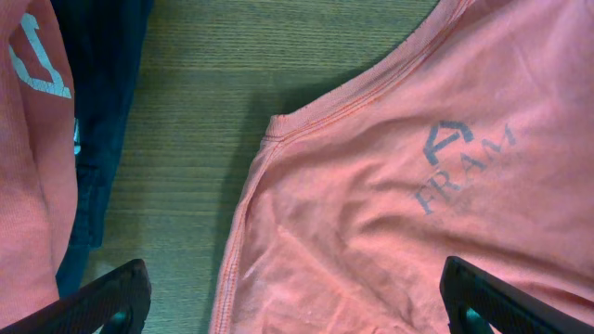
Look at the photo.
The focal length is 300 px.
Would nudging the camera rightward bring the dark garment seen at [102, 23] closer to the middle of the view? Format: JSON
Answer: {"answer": "no"}
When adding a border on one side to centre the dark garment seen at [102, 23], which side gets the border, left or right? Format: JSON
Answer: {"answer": "left"}
